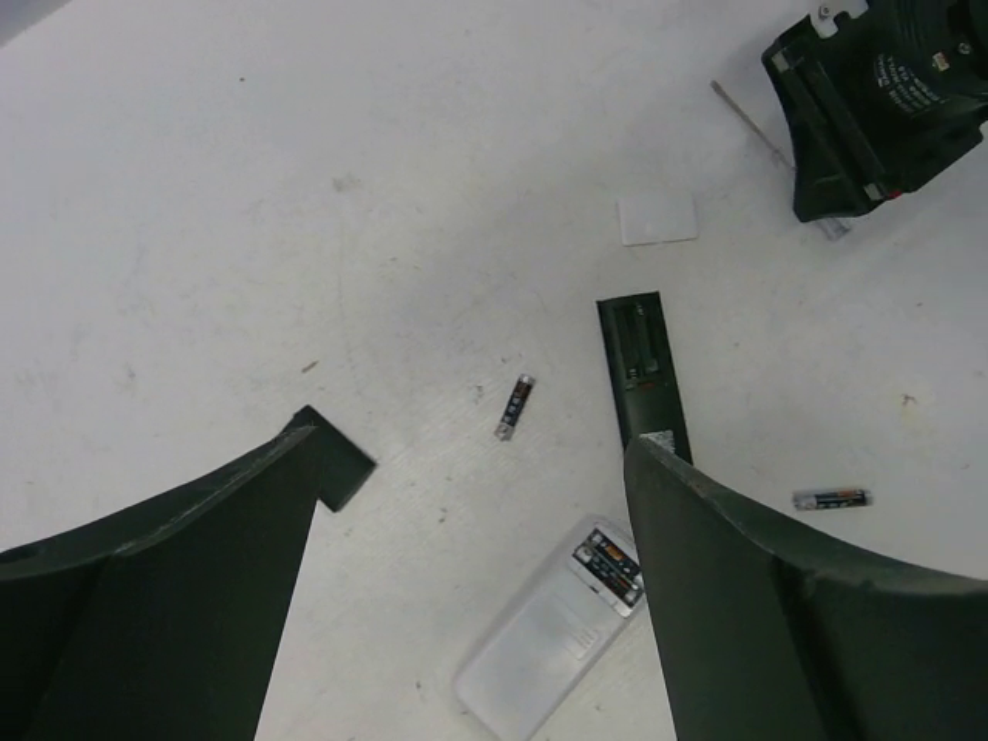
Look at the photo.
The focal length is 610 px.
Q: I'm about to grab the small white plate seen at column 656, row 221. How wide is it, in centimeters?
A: Around 5.0 cm, I'd say.
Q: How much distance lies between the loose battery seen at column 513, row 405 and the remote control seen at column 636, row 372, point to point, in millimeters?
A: Best guess: 78 mm.
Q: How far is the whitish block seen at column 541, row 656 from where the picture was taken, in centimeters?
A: I'd estimate 35.9 cm.
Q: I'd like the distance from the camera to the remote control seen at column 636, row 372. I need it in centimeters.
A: About 37.0 cm.
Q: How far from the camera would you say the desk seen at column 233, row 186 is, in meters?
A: Around 0.424 m.
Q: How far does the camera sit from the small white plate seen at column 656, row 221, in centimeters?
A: 39.4 cm, roughly.
